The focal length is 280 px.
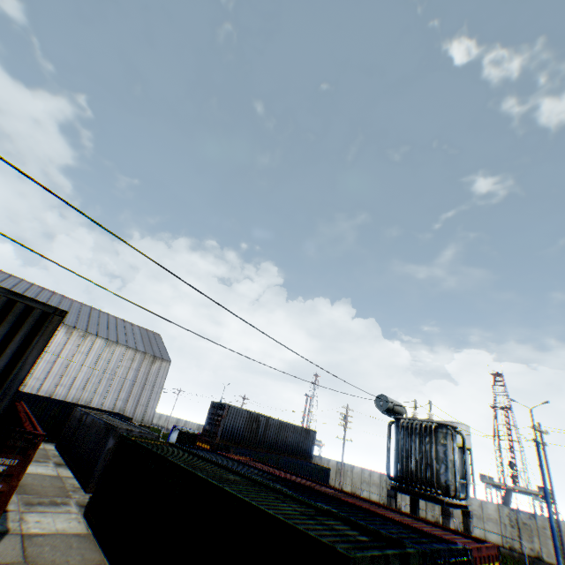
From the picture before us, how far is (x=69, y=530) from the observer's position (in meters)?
9.91

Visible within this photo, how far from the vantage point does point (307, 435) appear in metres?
29.8

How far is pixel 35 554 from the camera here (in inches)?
316

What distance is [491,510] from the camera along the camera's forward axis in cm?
2472

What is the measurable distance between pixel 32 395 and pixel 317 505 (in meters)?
27.2

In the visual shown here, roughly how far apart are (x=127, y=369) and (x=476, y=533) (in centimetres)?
4390

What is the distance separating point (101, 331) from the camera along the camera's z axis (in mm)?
42438

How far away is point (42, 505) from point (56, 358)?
30939 mm

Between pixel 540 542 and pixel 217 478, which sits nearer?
pixel 217 478

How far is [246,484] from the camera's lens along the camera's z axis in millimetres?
8750

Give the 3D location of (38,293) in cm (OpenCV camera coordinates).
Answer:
(-3683, 167, 4262)

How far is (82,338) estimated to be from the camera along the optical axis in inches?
1523

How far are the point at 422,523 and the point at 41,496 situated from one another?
607 inches

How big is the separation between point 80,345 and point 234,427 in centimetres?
2741

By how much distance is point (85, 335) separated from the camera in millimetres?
39156

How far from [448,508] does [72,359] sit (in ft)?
141

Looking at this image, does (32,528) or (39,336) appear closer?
(39,336)

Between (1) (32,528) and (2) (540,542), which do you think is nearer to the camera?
(1) (32,528)

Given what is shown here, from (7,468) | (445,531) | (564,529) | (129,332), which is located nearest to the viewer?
(7,468)

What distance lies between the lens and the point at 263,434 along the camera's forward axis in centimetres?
2614

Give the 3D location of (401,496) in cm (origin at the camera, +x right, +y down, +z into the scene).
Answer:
(1254, 2260, 2983)

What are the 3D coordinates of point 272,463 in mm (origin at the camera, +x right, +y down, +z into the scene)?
(-833, 14818, 23188)

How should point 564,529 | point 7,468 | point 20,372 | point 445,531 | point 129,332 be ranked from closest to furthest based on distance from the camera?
point 20,372
point 7,468
point 445,531
point 564,529
point 129,332
